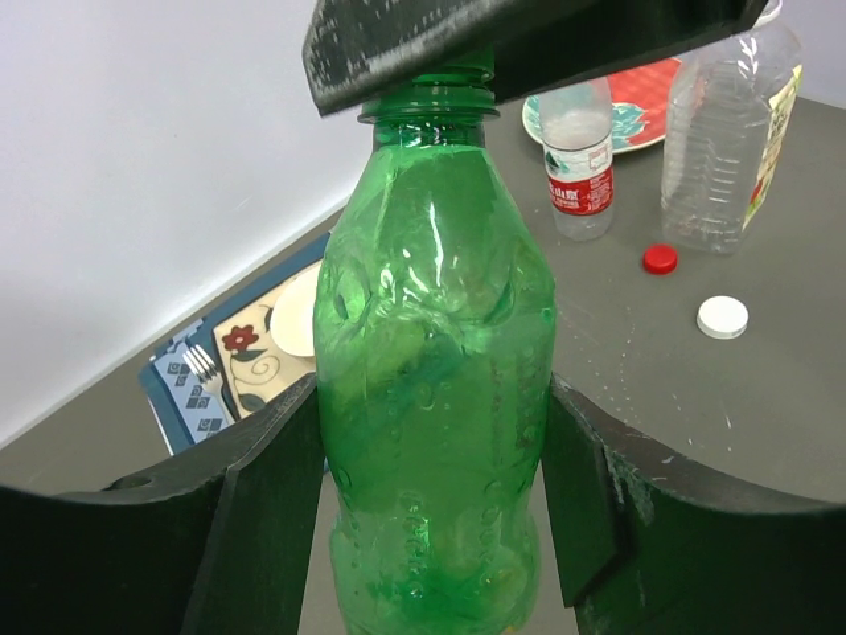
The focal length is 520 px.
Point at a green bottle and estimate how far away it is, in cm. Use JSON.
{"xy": [436, 357], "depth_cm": 10.7}
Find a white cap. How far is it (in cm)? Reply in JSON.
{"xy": [722, 318], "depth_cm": 45.7}
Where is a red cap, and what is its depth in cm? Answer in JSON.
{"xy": [660, 259], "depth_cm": 51.0}
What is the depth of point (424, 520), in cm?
12.1
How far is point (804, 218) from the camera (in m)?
0.501
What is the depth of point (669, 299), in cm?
49.3
